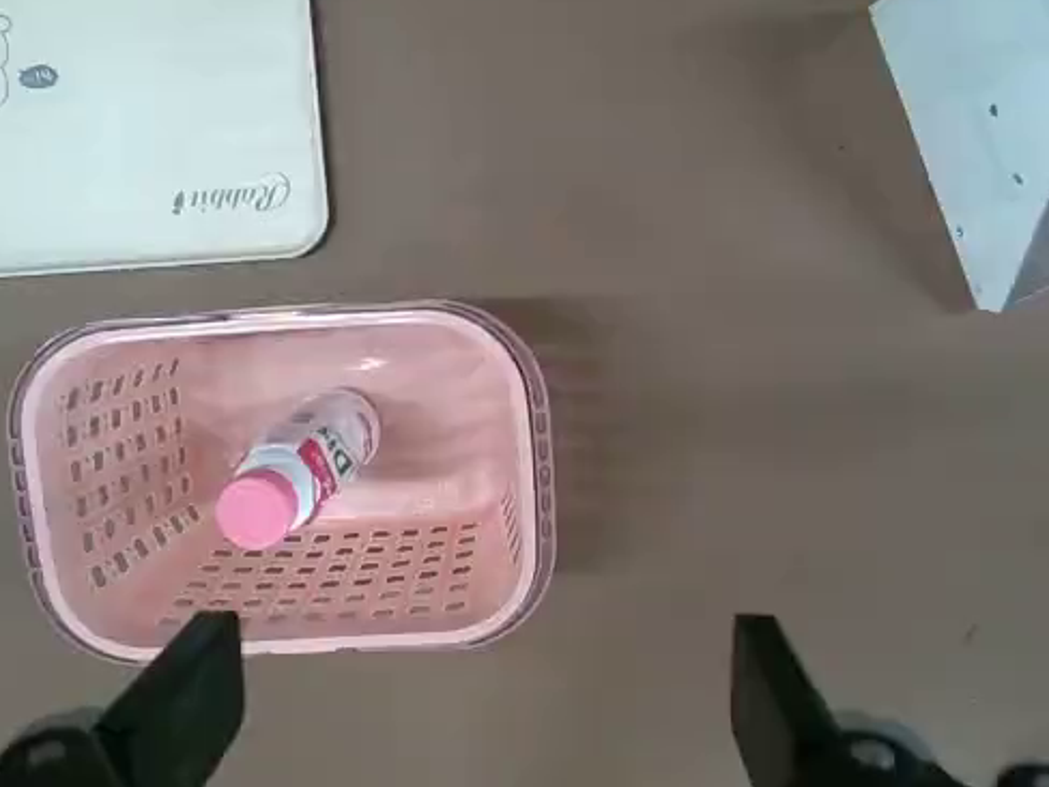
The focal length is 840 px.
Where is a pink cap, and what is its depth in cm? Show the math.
Location: (259, 504)
Edges: (228, 538), (286, 480)
Span in pixels = √((286 − 228)² + (538 − 480)²) = 82 px
True span ≈ 4.1 cm
Distance = focal length × true span ÷ span in pixels = 840 × 4.1 ÷ 82 = 42.0 cm
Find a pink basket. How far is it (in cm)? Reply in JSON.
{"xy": [134, 418], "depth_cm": 55.4}
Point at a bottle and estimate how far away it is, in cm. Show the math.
Location: (310, 452)
Edges: (264, 435), (327, 498)
Span in pixels = √((327 − 264)² + (498 − 435)²) = 89 px
True span ≈ 5.2 cm
Distance = focal length × true span ÷ span in pixels = 840 × 5.2 ÷ 89 = 49.1 cm
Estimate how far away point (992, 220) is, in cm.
55.1
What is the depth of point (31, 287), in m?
0.619
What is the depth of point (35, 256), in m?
0.614
